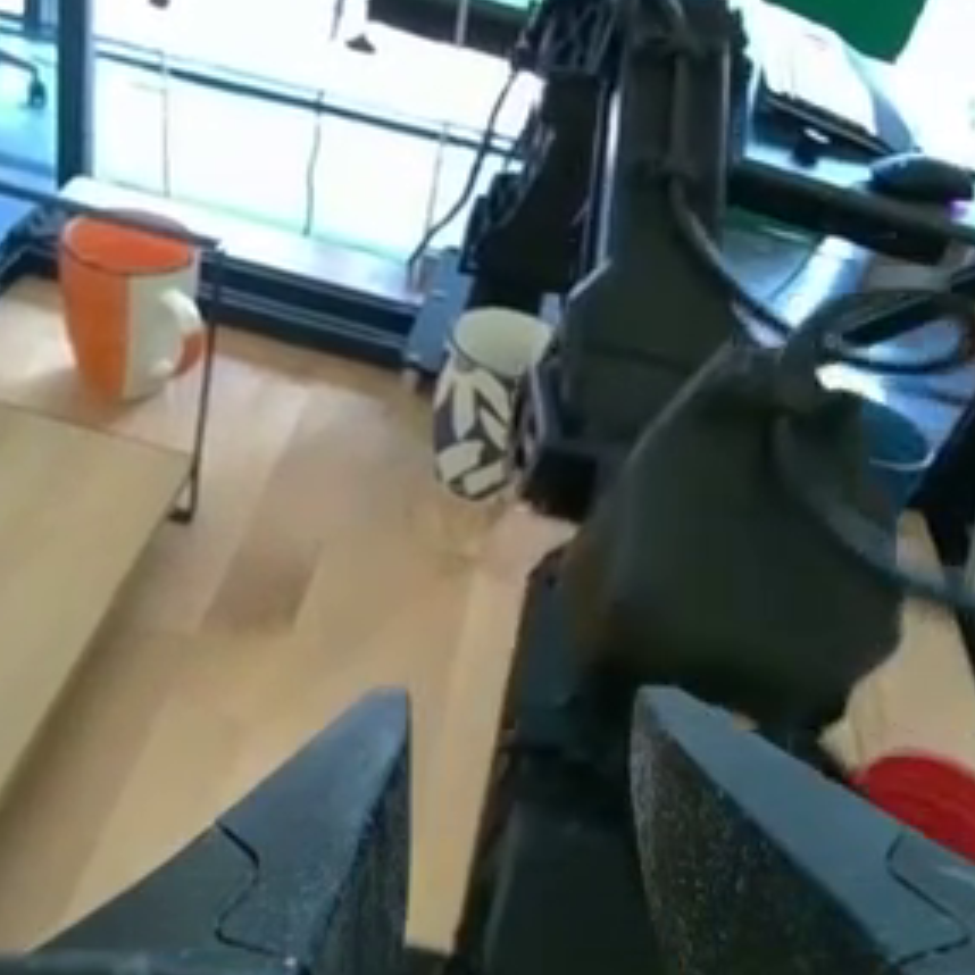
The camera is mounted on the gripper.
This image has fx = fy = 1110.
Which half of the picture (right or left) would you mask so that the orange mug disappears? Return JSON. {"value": "left"}
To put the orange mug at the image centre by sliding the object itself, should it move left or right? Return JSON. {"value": "right"}
